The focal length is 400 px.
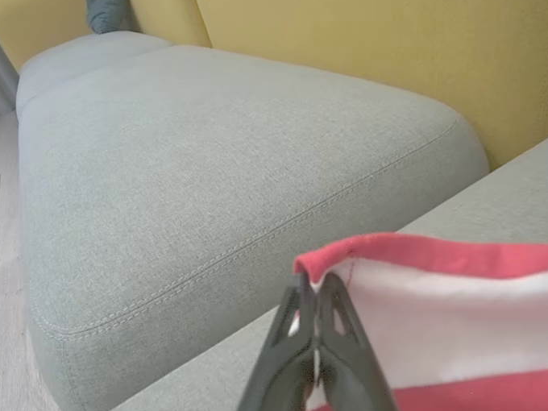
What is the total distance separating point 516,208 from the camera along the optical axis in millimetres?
258

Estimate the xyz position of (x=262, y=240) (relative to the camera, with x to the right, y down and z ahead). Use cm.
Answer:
(-1.1, 3.4, 37.9)

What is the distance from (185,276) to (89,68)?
109.8cm

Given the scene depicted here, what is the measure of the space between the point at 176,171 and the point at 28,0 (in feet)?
7.17

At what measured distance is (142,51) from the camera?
1.31 m

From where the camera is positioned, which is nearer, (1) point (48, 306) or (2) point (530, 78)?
(1) point (48, 306)

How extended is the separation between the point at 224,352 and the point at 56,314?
0.21 m

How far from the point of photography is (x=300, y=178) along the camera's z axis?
0.42 metres

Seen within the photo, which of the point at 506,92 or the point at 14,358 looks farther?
the point at 14,358

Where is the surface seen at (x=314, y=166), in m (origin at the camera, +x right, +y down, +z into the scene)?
(0.044, -0.041, 0.428)

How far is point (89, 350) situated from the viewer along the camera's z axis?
0.34 m

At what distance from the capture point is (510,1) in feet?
1.42

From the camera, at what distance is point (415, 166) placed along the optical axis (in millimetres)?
437

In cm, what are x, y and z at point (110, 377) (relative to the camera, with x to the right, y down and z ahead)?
(-13.9, 14.7, 33.5)

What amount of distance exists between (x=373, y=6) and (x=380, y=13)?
1.7 centimetres

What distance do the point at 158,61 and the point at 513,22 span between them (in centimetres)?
82.4

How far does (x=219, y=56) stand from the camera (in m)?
0.98

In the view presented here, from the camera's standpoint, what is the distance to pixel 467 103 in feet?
1.75

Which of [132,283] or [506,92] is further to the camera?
[506,92]

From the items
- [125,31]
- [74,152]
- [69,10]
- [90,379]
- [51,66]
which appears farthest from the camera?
[69,10]

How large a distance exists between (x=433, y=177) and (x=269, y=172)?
0.613ft

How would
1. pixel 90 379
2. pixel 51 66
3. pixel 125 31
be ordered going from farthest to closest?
pixel 125 31 > pixel 51 66 > pixel 90 379

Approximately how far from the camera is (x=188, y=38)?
1470mm
